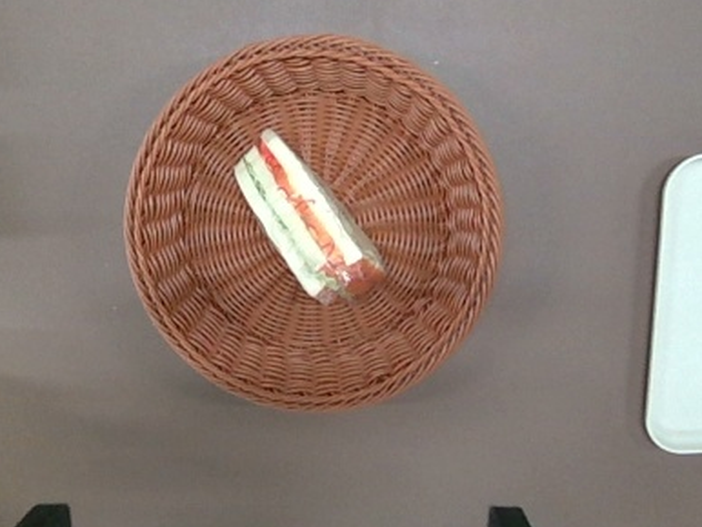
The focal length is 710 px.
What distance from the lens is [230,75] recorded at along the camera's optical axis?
529 mm

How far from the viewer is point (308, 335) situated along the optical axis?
60.4cm

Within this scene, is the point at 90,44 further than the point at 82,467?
No

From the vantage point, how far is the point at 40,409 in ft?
2.062

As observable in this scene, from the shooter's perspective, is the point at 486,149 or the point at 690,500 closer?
the point at 486,149

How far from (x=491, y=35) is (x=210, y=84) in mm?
229

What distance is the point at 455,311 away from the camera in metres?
0.568

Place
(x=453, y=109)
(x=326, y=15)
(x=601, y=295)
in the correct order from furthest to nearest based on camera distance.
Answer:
(x=601, y=295), (x=326, y=15), (x=453, y=109)

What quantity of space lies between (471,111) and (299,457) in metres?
0.340

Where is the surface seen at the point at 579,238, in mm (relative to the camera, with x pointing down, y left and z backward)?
(-20, -195, -606)

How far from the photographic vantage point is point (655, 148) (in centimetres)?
59.3

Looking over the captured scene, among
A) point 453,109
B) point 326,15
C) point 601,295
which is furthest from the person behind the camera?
point 601,295

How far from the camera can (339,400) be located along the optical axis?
0.571 meters

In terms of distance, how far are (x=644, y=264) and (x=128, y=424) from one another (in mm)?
478

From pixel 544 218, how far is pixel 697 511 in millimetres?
316

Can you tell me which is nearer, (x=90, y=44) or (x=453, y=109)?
(x=453, y=109)

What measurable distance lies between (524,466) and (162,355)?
0.343 m

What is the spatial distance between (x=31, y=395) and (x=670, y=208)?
582 mm

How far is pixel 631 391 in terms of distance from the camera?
2.067 feet

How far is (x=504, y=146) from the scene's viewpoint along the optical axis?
59.3cm

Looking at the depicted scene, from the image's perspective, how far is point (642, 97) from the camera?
586mm

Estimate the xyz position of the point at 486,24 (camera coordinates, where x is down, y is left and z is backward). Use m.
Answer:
(-0.192, -0.109, -0.575)

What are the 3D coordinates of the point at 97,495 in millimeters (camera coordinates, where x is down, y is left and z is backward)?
(217, 237, -643)
